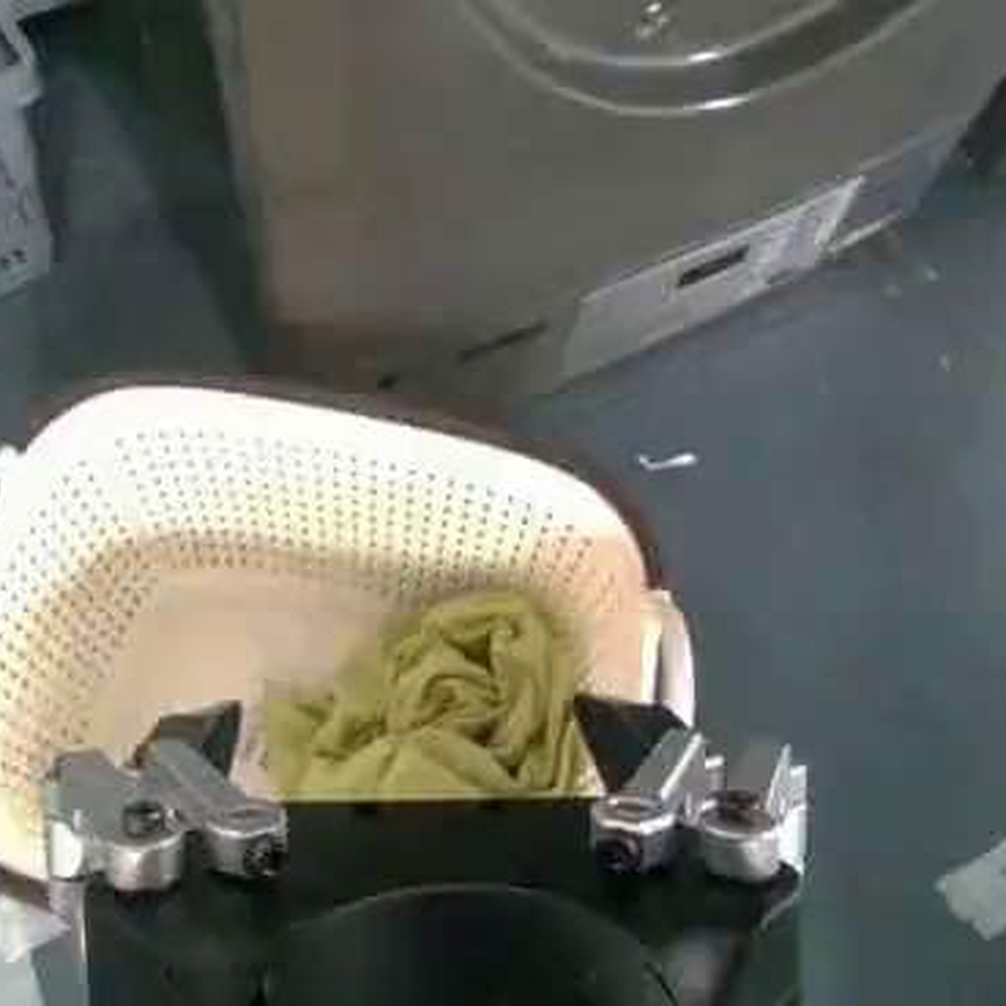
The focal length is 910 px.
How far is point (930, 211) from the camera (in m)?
0.86
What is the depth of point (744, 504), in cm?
71.2
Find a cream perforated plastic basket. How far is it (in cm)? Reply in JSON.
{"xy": [217, 526], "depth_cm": 63.2}
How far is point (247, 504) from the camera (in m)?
0.61
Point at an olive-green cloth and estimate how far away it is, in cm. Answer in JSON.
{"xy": [441, 720], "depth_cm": 56.3}
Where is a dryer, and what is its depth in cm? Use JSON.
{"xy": [545, 173], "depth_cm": 55.3}
